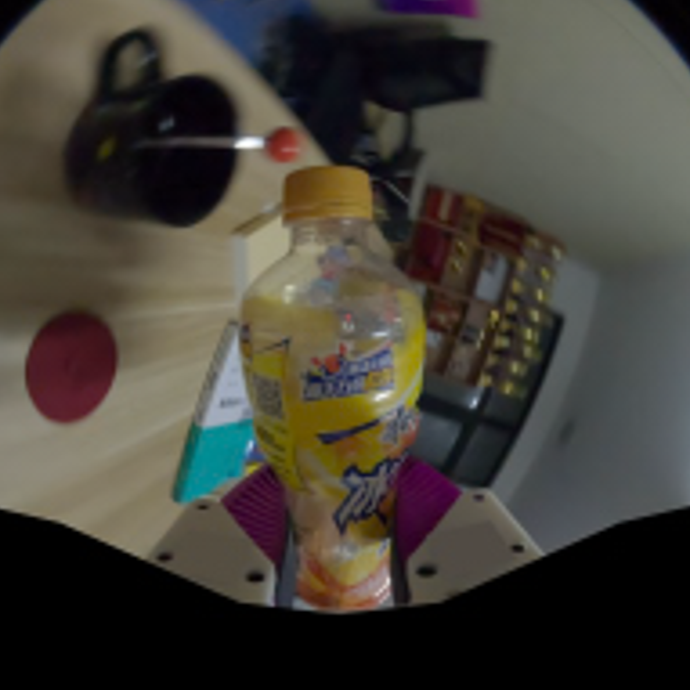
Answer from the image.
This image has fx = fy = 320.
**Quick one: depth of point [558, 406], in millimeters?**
3112 millimeters, roughly.

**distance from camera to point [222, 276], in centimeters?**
Point [222, 276] sits about 39.1 centimeters away.

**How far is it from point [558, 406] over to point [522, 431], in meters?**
I get 0.549 meters.

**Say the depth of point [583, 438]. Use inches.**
Somewhere near 97.3 inches.

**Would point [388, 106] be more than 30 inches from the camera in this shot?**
Yep.

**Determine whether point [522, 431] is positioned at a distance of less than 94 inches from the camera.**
Nope.

